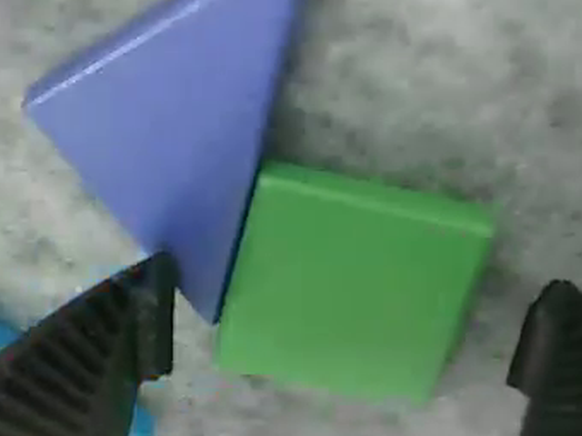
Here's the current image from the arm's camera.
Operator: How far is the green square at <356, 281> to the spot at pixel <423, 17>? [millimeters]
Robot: 38 millimeters
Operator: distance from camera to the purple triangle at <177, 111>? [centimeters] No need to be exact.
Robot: 10 centimeters
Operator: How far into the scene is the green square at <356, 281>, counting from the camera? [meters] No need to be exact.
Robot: 0.11 meters
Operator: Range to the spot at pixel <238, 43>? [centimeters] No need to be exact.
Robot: 10 centimeters
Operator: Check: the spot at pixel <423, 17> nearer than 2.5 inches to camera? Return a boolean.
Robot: false
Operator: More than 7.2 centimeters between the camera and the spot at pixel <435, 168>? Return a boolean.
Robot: true
